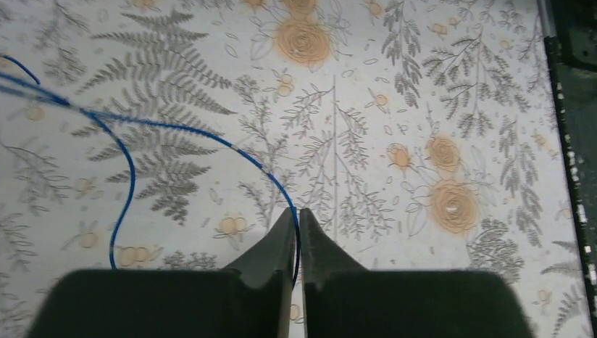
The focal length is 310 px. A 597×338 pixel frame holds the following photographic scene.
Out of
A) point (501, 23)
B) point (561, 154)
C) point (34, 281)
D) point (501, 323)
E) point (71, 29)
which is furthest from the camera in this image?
point (501, 23)

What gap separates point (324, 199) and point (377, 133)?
67 millimetres

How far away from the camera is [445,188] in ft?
0.768

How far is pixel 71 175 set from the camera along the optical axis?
19.0 cm

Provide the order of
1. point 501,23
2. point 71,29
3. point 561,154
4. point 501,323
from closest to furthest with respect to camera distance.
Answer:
point 501,323 < point 71,29 < point 561,154 < point 501,23

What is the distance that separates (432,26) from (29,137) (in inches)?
12.54

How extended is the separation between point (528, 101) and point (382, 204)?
178 mm

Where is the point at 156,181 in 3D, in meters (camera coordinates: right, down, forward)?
(-0.090, 0.008, 0.198)

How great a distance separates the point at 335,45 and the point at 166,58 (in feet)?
0.426

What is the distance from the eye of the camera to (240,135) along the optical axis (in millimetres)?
217

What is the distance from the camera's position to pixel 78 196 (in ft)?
0.615

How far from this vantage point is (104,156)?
19.7cm

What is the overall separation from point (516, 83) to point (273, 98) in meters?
0.223

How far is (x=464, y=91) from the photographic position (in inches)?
10.40

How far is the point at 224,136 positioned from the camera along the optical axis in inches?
8.45

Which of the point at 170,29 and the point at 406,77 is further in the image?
the point at 406,77

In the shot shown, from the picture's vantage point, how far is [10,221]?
0.177 metres

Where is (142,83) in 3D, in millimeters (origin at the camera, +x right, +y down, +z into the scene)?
(-107, -58, 215)

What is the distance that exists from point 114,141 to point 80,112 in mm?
29

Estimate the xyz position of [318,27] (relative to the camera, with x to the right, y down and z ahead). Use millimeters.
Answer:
(16, -116, 255)

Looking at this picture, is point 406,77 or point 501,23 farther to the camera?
point 501,23

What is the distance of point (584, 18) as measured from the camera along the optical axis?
0.306 metres

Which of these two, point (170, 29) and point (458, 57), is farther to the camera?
point (458, 57)
